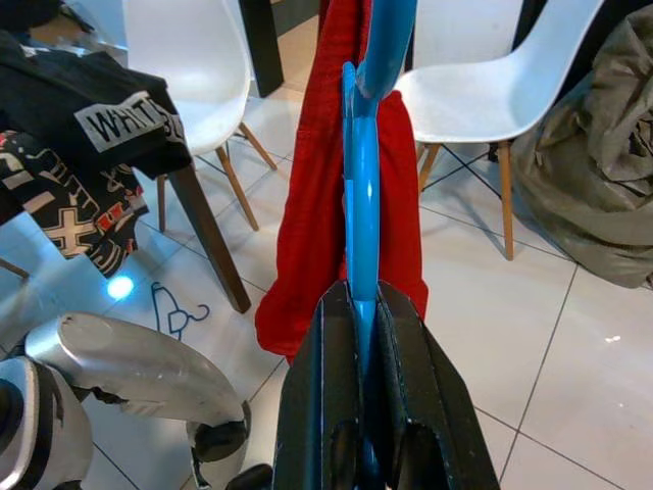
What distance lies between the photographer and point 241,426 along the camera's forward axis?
649mm

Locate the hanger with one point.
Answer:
(366,174)

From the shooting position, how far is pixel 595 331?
1.016 m

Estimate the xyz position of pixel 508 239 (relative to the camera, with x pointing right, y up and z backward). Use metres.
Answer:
(0.511, -0.006, -1.143)

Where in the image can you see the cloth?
(327, 184)

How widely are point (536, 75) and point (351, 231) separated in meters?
1.086

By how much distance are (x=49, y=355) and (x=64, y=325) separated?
35mm

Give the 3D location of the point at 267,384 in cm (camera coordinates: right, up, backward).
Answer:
(-14.3, -36.8, -103.1)

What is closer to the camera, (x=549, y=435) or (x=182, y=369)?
(x=182, y=369)

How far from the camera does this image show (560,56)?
2.816 feet

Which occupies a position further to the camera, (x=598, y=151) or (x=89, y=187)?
(x=598, y=151)

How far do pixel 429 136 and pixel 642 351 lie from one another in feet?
2.363

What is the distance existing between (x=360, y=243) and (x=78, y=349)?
17.40 inches

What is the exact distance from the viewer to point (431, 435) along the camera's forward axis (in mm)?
63

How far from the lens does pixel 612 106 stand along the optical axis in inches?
37.16

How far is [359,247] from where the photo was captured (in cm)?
9.1

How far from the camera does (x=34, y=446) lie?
0.315 meters

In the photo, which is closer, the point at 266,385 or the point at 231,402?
the point at 231,402

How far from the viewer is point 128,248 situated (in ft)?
2.460
